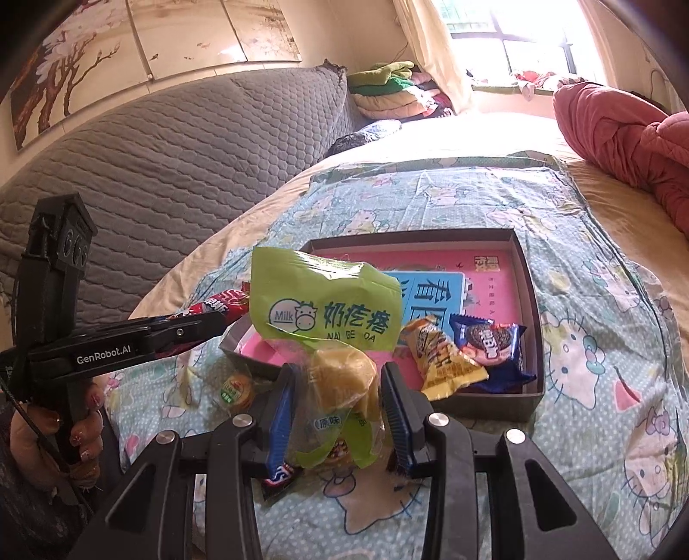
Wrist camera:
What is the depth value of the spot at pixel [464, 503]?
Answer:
4.3cm or so.
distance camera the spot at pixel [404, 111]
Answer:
I'd estimate 140.3cm.
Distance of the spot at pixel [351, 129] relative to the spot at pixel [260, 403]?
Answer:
Around 167.7cm, point to point.
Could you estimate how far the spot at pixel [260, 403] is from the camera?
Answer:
Maybe 8.8cm.
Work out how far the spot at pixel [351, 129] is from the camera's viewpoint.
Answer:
136.5cm, roughly.
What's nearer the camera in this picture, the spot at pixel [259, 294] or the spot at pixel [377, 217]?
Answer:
the spot at pixel [259, 294]
